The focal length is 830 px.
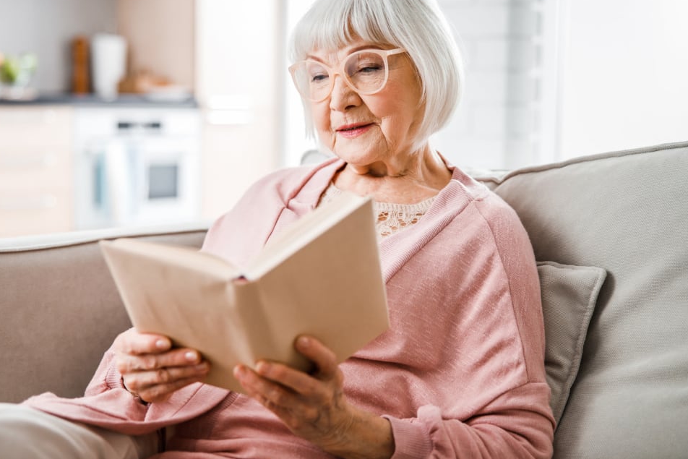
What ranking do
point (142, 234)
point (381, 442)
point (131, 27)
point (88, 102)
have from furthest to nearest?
point (131, 27), point (88, 102), point (142, 234), point (381, 442)

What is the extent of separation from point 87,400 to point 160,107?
319cm

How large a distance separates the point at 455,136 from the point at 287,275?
2881mm

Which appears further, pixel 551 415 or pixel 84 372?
pixel 84 372

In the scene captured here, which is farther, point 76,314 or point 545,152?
point 545,152

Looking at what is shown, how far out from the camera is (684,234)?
1.29 m

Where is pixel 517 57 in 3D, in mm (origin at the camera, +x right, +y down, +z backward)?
(722, -718, -3517)

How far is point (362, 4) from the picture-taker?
1382mm

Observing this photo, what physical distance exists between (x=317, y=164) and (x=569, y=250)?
1.59 feet

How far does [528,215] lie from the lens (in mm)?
1485

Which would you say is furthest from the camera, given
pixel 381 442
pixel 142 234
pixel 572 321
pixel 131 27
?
pixel 131 27

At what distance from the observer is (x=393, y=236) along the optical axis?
4.35 feet

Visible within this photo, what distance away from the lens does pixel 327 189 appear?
4.94ft

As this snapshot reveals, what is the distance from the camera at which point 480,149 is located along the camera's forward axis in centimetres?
359

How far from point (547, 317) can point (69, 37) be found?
394cm

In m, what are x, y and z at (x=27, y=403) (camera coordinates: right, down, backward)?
(-0.44, 0.24, -1.13)

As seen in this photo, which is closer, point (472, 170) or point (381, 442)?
point (381, 442)

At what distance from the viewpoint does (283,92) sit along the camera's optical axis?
4668mm

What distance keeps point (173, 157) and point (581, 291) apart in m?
3.27

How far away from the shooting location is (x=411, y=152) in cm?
146

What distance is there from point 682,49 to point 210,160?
2457 millimetres

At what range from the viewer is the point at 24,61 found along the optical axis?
13.6ft

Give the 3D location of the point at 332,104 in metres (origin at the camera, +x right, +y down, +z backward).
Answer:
(-0.02, -0.21, -1.43)
